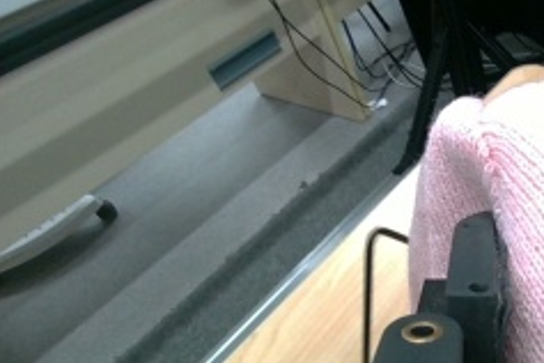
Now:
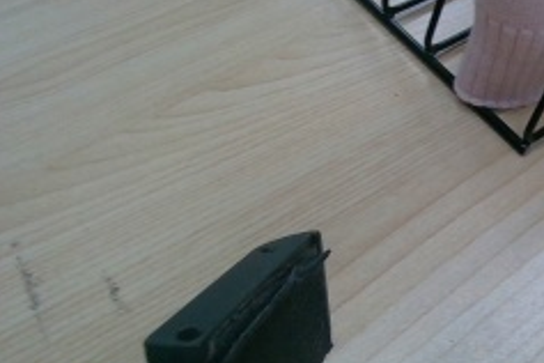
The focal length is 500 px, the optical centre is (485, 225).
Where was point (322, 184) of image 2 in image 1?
out of view
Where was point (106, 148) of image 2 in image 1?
out of view
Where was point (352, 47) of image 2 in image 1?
out of view
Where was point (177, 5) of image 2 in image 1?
out of view
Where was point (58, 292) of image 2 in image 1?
out of view
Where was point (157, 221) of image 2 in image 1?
out of view
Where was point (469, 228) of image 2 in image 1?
out of view
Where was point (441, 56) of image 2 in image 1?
out of view
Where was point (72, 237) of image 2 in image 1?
out of view
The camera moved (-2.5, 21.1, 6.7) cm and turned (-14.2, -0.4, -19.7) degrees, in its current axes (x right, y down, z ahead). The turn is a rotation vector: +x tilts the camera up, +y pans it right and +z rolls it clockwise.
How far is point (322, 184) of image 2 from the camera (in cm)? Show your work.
Same point in image 1: out of view, so can't triangulate
Estimated depth ≈ 18.3 cm
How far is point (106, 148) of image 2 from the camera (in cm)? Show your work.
Same point in image 1: out of view, so can't triangulate
Estimated depth ≈ 18.7 cm
